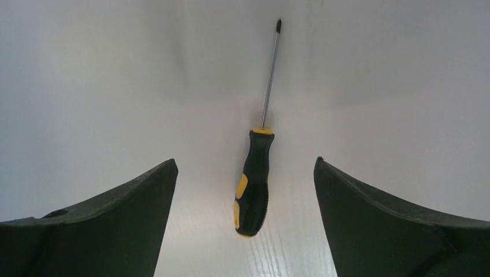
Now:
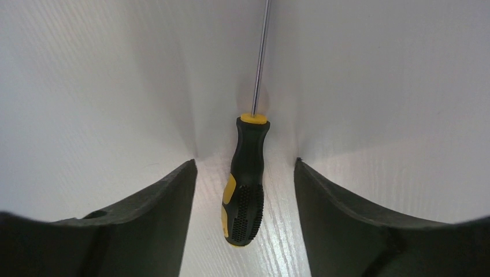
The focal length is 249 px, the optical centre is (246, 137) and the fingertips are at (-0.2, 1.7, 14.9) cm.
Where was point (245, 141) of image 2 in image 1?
[256, 147]
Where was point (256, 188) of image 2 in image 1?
[263, 186]
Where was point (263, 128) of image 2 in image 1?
[269, 138]
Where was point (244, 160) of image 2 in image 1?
[254, 163]
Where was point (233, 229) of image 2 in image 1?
[244, 220]
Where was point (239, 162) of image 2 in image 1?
[250, 164]
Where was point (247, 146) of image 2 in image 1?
[257, 151]
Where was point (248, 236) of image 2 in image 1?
[255, 226]
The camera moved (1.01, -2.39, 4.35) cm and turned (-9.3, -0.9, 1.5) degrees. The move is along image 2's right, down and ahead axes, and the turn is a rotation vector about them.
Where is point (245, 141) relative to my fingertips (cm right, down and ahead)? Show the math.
Match in image 1: (256, 147)
Lens distortion: small
With the camera's turn undone = (256, 147) rotated by (9.3, 0.9, -1.5) degrees = (260, 106)
Shift in y = 106 - 141 = -35 px
Pixels from centre = 106 - 137 = -31 px
Depth = (focal length * move down - pixels from centre * move ahead) / shift = (249 * (-2.39) - (-31) * 4.35) / (-35) = (-595.11 - (-134.85)) / (-35) = -460.26 / (-35) = 13.2 cm
Right of the camera = (x - centre x) * depth / focal length = (245 - 246) * 13.2 / 249 = -0.1 cm
Down from the camera = (y - centre y) * depth / focal length = (141 - 137) * 13.2 / 249 = 0.2 cm
Offset = (right, down, depth) - fingertips = (-0.1, 0.2, 13.2) - (-0.2, 1.7, 14.9) = (0.1, -1.5, -1.7) cm
Between the fingers? no
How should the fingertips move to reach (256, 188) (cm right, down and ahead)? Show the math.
Match in image 1: (263, 186)
Lens distortion: small
With the camera's turn undone = (263, 186) rotated by (9.3, 0.9, -1.5) degrees = (267, 145)
Shift in y = 145 - 188 = -43 px
Pixels from centre = 145 - 137 = 8 px
Depth = (focal length * move down - pixels from centre * move ahead) / shift = (249 * (-2.39) - 8 * 4.35) / (-43) = (-595.11 - 34.8) / (-43) = -629.91 / (-43) = 14.6 cm
Right of the camera = (x - centre x) * depth / focal length = (256 - 246) * 14.6 / 249 = 0.6 cm
Down from the camera = (y - centre y) * depth / focal length = (188 - 137) * 14.6 / 249 = 3.0 cm
Offset = (right, down, depth) - fingertips = (0.6, 3.0, 14.6) - (-0.2, 1.7, 14.9) = (0.8, 1.3, -0.3) cm
Between the fingers? yes
